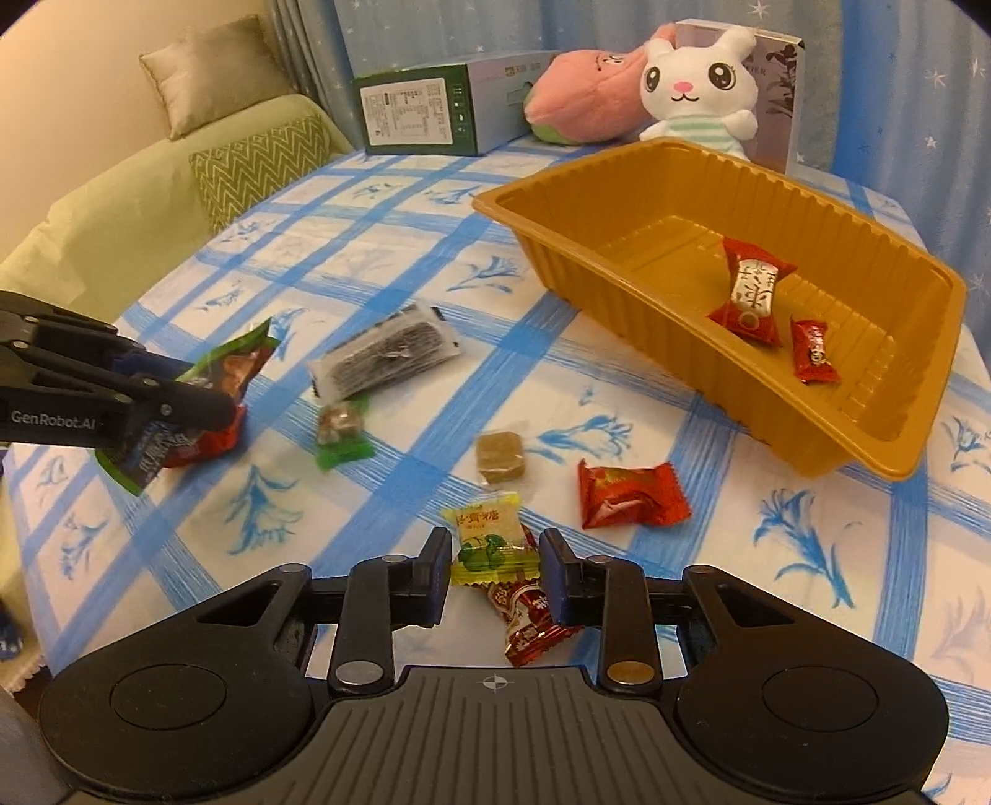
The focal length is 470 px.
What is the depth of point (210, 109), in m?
0.956
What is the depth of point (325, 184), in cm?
52.3
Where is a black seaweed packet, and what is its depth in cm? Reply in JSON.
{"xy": [387, 353], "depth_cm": 25.0}
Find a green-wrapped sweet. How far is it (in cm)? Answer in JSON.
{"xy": [340, 430], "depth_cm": 22.5}
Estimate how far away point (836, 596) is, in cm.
14.8
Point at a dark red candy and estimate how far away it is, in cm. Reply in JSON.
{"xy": [527, 620], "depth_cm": 13.5}
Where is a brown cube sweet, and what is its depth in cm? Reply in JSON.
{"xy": [502, 456], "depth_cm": 20.7}
